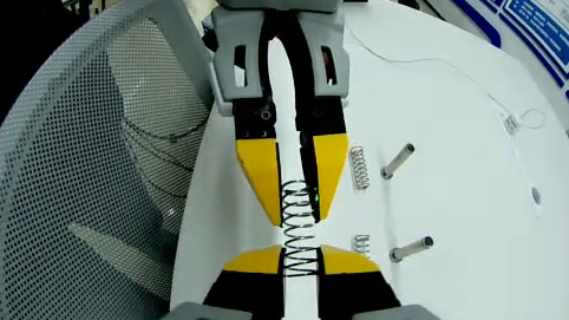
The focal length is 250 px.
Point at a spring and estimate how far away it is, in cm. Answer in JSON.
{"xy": [360, 175], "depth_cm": 27.4}
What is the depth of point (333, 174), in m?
0.129
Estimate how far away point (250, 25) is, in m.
0.136
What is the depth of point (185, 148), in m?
0.293
